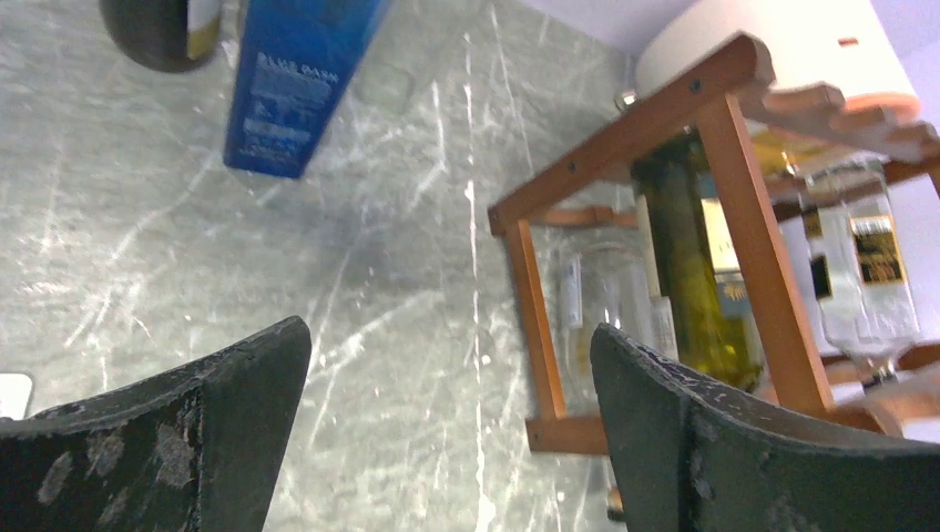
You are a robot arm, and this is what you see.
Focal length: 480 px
Input: To open up space between the gripper and the blue bottle, which way should the gripper move sideways?
Output: Right
Input: Does the gripper have to shift right to be in line with the rack near (719, 94), which stays put? (Y/N)
Output: Y
Input: If we drive the gripper forward 30 cm, do the fingertips stop short of the point where they'd be even with the rack near (719, 94)? (Y/N)
Output: N
